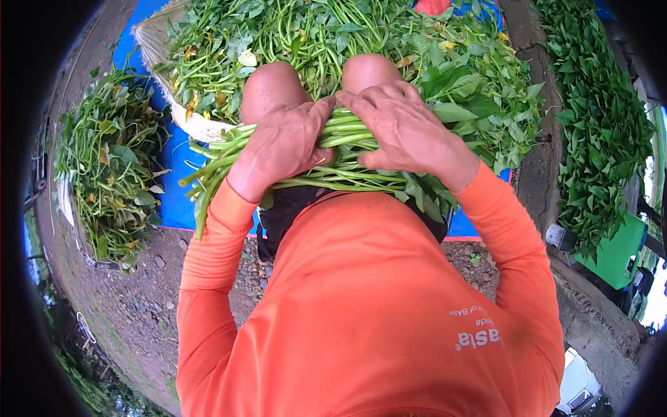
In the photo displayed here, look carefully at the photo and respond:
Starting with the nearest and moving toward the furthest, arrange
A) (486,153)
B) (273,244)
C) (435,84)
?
(435,84) → (486,153) → (273,244)

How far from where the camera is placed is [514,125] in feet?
1.701

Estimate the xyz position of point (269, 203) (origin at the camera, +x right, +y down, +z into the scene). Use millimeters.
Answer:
(-155, -22, 374)

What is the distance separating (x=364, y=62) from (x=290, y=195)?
11.32 inches

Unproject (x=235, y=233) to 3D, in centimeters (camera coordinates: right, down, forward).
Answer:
(-15.9, 2.5, 25.6)

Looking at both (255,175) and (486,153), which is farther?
(486,153)

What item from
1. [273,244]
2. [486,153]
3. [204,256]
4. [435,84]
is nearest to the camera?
[204,256]

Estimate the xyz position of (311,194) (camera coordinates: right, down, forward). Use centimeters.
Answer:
(-7.7, -3.7, 38.9)

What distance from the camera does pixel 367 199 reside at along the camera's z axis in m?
0.332

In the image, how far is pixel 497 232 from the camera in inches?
9.81

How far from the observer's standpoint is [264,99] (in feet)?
0.998

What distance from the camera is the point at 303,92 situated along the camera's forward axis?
353 millimetres

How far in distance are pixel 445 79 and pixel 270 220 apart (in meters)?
0.400

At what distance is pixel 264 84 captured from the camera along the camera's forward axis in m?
0.294

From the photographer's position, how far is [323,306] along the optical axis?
0.650 feet

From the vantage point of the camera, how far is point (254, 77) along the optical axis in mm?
295

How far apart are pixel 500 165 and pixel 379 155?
0.661 metres

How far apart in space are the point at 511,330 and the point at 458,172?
0.201 m

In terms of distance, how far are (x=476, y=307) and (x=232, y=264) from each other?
327 millimetres

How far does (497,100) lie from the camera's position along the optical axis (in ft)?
1.596

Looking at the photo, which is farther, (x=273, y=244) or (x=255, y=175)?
(x=273, y=244)

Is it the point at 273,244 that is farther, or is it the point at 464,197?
the point at 273,244

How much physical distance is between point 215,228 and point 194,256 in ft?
0.168
